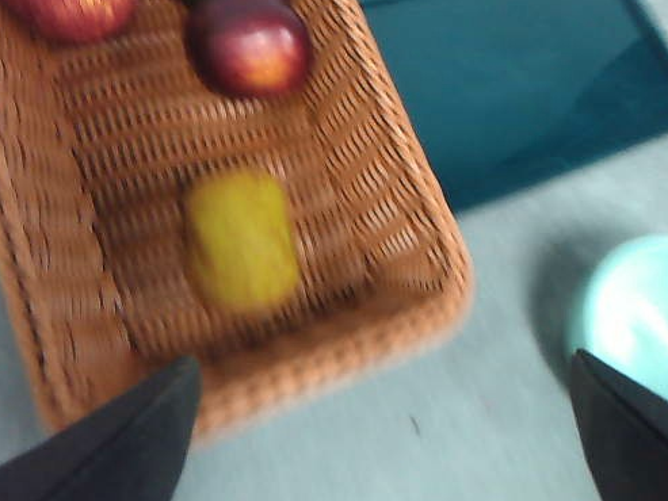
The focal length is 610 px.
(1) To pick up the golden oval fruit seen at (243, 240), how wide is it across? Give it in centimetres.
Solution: Approx. 5.0 cm.
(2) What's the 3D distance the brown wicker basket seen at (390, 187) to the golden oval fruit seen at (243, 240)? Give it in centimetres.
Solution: Approx. 8.4 cm.
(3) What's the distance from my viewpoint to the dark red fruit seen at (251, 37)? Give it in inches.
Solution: Approx. 12.2 in.
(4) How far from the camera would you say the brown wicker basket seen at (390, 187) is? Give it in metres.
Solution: Approx. 0.325 m.
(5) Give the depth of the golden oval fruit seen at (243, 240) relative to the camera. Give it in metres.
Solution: Approx. 0.286 m.
